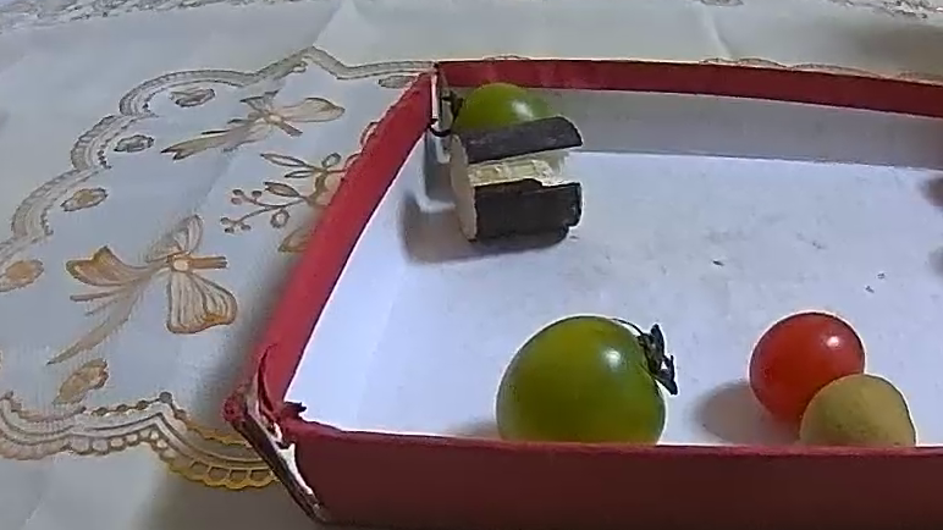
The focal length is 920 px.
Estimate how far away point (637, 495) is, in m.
0.17
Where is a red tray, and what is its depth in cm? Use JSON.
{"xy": [768, 489], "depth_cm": 16.6}
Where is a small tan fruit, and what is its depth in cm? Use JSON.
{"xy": [856, 412], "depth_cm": 18.0}
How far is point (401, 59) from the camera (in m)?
0.43
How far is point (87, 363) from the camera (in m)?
0.24
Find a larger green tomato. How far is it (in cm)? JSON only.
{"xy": [582, 381], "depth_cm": 18.2}
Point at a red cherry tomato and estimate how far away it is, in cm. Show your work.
Pixel: (808, 363)
Opposite edges: (756, 399), (847, 324)
Size in the image = sqrt((847 - 756)^2 + (399 - 324)^2) = 118 px
True size: about 2.8 cm
Depth = focal length * true size / size in the image = 920 * 2.8 / 118 = 21.8 cm
